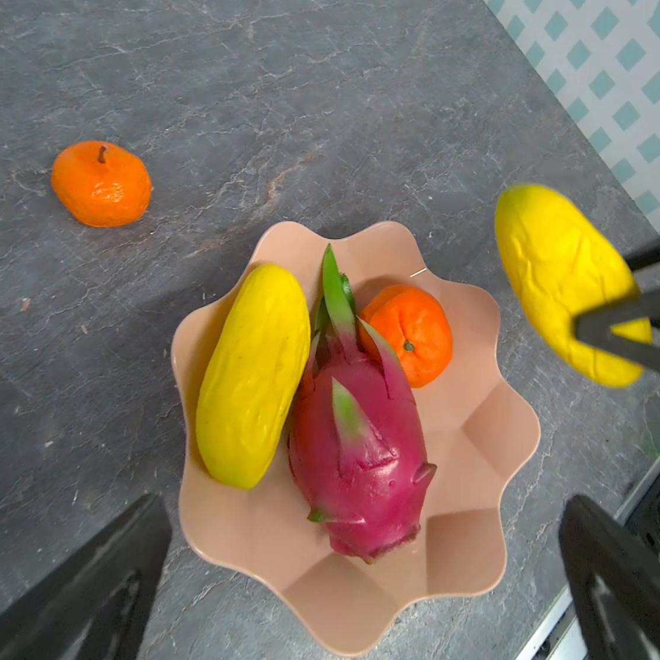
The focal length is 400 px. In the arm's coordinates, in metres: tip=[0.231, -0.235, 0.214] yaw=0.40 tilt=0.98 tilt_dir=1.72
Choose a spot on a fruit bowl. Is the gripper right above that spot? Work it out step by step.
Fruit bowl: at (247, 531)
Going straight down, the gripper lands at: (260, 520)
Error right in the picture: about -0.008 m
Error up in the picture: about -0.005 m
Picture right, in the arm's axes = (cos(yaw), sin(yaw)) = (cos(0.40), sin(0.40)) = (0.921, 0.389)
Picture up, in the arm's axes = (-sin(yaw), cos(yaw)) = (-0.389, 0.921)
Move = error right * picture right + error up * picture up = -0.008 * (0.921, 0.389) + (-0.005) * (-0.389, 0.921) = (-0.005, -0.008) m
Goal = tip + move = (0.231, -0.235) + (-0.005, -0.008) = (0.226, -0.243) m
Distance to move = sqrt((-0.005)^2 + (-0.008)^2) = 0.009 m
Lined up (within 0.02 m)? 0.009 < 0.02, so yes
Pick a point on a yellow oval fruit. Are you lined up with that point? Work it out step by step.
Yellow oval fruit: at (569, 273)
Going straight down, the gripper lands at: (260, 520)
Error right in the picture: about 0.123 m
Error up in the picture: about 0.101 m
Picture right, in the arm's axes = (cos(yaw), sin(yaw)) = (cos(0.40), sin(0.40)) = (0.921, 0.389)
Picture up, in the arm's axes = (-sin(yaw), cos(yaw)) = (-0.389, 0.921)
Move = error right * picture right + error up * picture up = 0.123 * (0.921, 0.389) + 0.101 * (-0.389, 0.921) = (0.074, 0.141) m
Goal = tip + move = (0.231, -0.235) + (0.074, 0.141) = (0.305, -0.094) m
Distance to move = sqrt(0.074^2 + 0.141^2) = 0.159 m
Lined up (within 0.02 m)? 0.159 >= 0.02, so no
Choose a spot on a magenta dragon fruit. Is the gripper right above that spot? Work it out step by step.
Magenta dragon fruit: at (357, 445)
Going straight down, the gripper lands at: (260, 520)
Error right in the picture: about 0.041 m
Error up in the picture: about 0.033 m
Picture right, in the arm's axes = (cos(yaw), sin(yaw)) = (cos(0.40), sin(0.40)) = (0.921, 0.389)
Picture up, in the arm's axes = (-sin(yaw), cos(yaw)) = (-0.389, 0.921)
Move = error right * picture right + error up * picture up = 0.041 * (0.921, 0.389) + 0.033 * (-0.389, 0.921) = (0.025, 0.046) m
Goal = tip + move = (0.231, -0.235) + (0.025, 0.046) = (0.256, -0.189) m
Distance to move = sqrt(0.025^2 + 0.046^2) = 0.052 m
Lined up (within 0.02 m)? 0.052 >= 0.02, so no
